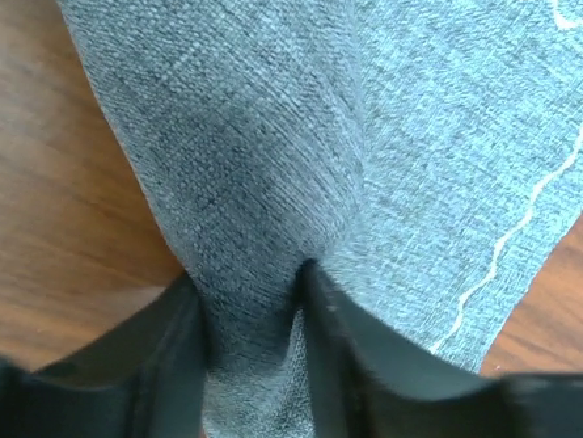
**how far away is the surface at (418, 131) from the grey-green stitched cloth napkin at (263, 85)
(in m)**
about 0.06 metres

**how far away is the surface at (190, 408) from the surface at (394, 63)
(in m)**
about 0.10 metres

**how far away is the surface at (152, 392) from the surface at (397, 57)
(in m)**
about 0.11 metres

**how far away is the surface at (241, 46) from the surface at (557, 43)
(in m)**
about 0.10 metres

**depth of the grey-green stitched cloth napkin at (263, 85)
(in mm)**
about 107 millimetres

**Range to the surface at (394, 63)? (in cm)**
about 14 centimetres

